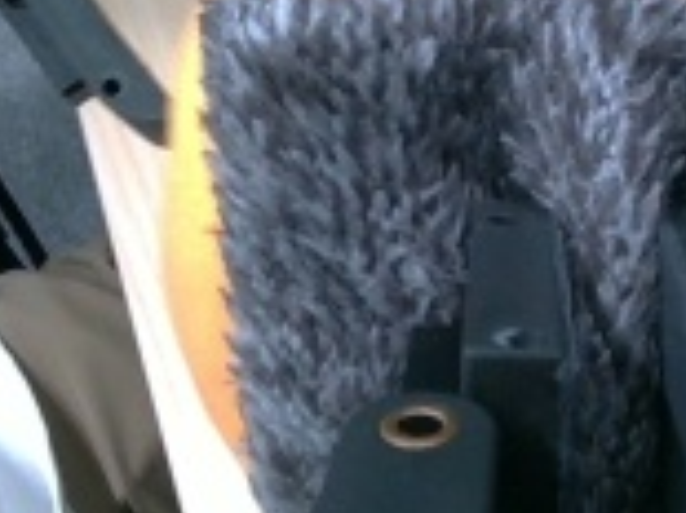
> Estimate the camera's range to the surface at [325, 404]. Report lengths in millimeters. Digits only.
95
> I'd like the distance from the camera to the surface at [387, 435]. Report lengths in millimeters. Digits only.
65
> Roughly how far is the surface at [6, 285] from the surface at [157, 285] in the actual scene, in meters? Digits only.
0.175
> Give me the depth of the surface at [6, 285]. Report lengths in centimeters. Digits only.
43.2
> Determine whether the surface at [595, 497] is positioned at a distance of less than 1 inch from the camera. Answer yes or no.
No.
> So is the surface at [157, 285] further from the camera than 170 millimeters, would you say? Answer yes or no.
Yes.
